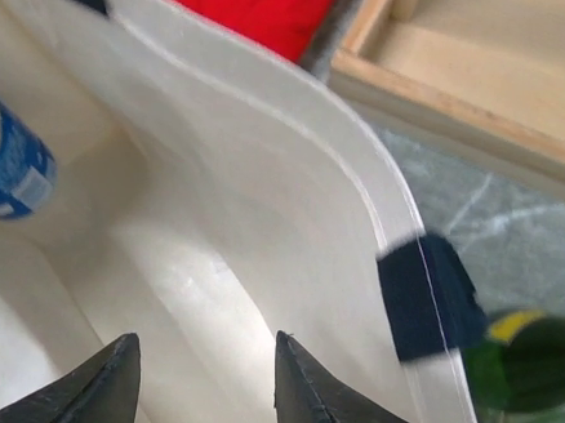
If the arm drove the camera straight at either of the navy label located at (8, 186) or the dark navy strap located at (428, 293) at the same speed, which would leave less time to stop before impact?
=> the dark navy strap
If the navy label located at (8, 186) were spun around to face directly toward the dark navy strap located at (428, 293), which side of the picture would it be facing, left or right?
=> right
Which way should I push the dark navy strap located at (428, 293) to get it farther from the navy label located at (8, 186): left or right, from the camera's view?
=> right
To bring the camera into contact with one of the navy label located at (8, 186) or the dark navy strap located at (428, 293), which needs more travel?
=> the navy label
